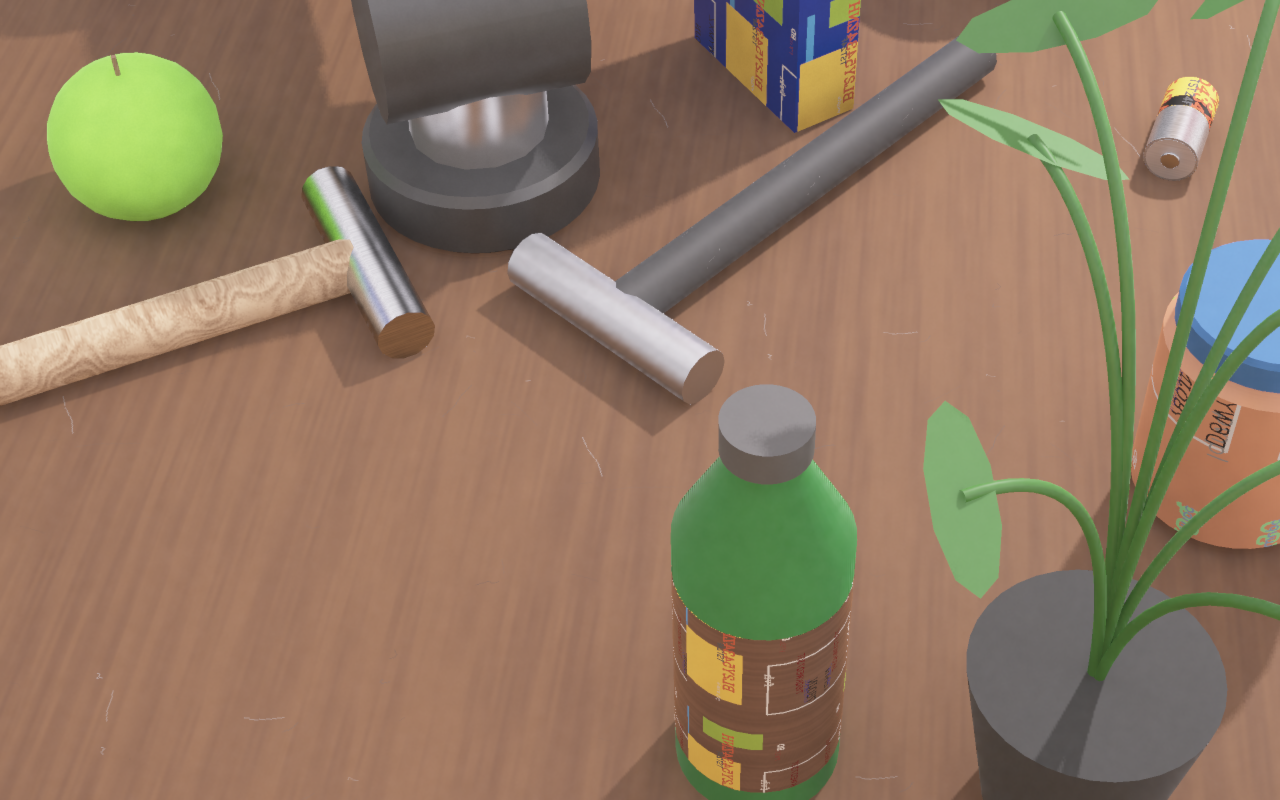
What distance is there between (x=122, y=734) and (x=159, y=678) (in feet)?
0.089

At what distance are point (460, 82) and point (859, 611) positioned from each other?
0.953ft

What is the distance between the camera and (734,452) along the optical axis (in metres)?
0.590

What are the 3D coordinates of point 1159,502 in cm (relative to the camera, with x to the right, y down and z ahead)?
(15.6, 3.1, 58.3)

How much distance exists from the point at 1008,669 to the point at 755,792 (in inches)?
4.14

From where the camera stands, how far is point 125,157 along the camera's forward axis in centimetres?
88.5

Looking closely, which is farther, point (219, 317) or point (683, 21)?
point (683, 21)

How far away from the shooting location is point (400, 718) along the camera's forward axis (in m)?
0.738

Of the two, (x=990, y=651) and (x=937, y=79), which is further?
(x=937, y=79)

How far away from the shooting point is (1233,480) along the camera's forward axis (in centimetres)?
74.8

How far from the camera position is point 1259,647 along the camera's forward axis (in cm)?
75.0

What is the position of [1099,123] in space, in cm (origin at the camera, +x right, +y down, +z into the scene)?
(13.3, -8.0, 56.3)

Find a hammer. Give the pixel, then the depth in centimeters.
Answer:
[730,233], 88.6 centimeters

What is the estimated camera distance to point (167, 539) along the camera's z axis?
0.801 meters

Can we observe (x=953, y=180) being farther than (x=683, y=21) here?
No

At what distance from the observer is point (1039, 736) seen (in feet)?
2.082

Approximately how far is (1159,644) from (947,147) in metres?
0.366

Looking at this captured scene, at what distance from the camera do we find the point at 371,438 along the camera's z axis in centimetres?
83.7
